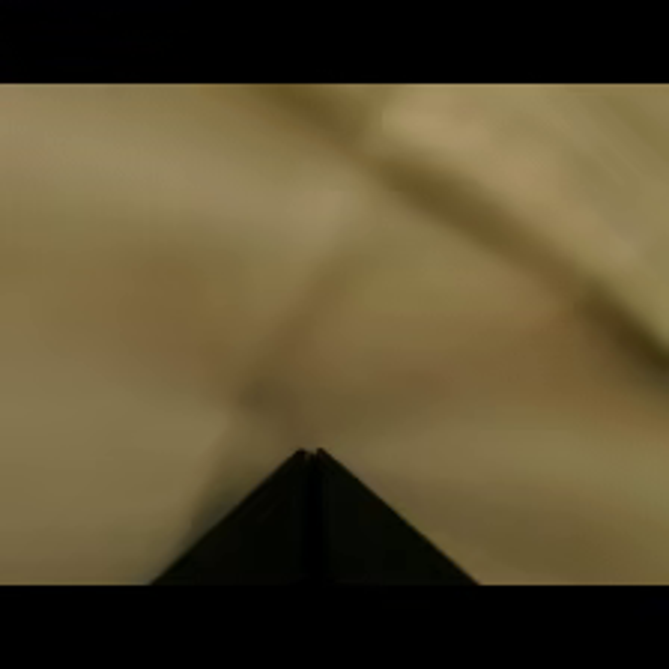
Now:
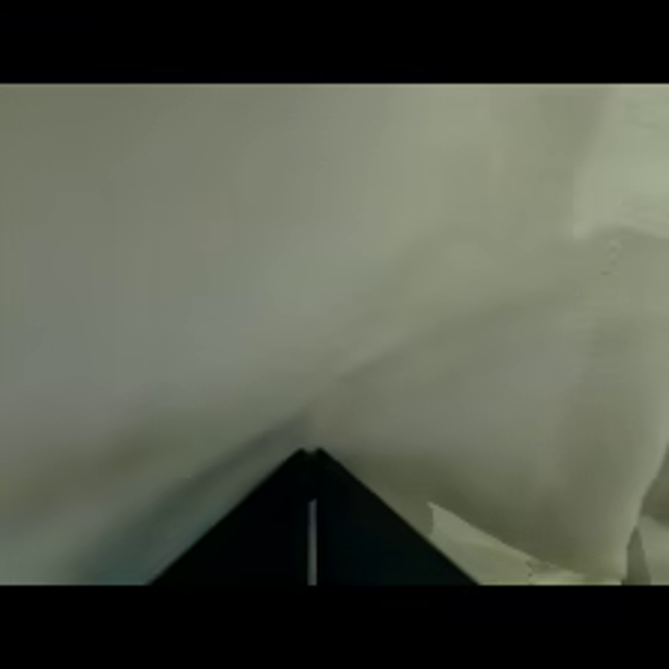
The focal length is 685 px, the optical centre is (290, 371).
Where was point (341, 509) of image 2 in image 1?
on the gripper
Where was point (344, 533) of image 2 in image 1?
on the gripper
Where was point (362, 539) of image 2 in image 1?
on the gripper
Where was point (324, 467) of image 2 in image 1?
on the gripper
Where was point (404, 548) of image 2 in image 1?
on the gripper
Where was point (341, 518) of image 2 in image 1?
on the gripper
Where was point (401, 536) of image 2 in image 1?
on the gripper
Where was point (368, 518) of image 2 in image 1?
on the gripper
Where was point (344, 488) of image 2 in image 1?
on the gripper
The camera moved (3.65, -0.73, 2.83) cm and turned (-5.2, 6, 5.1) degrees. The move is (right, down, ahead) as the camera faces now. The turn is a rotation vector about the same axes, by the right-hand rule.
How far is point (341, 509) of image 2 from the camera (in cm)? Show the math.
In image 1: it moves with the camera, so can't triangulate
Depth by eye ≈ 13.1 cm
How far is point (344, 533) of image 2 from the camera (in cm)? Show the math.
In image 1: it moves with the camera, so can't triangulate
Depth by eye ≈ 12.3 cm
